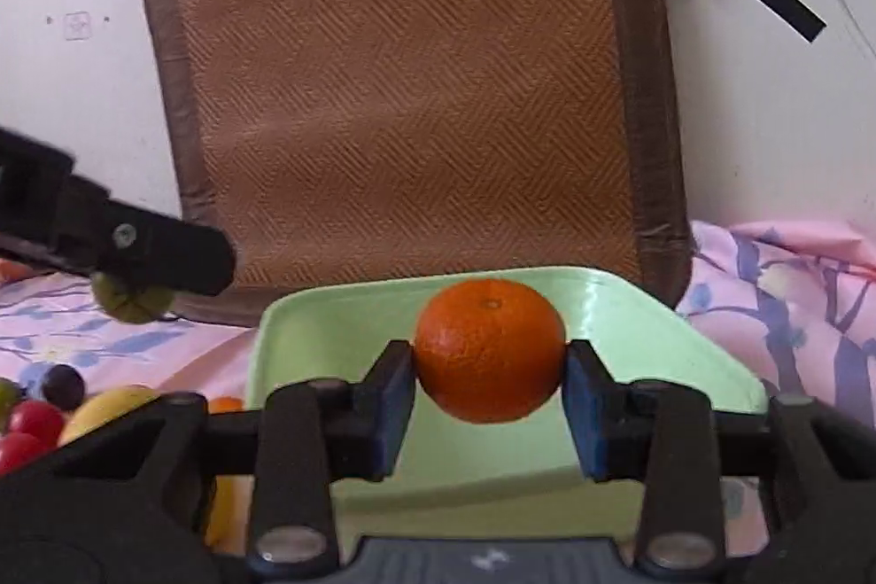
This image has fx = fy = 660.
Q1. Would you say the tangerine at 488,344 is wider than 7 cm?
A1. no

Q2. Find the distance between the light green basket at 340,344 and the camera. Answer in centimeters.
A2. approx. 31.3 cm

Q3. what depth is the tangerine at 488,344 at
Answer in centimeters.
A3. approx. 12.4 cm

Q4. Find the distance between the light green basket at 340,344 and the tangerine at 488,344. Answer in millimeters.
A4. approx. 207 mm

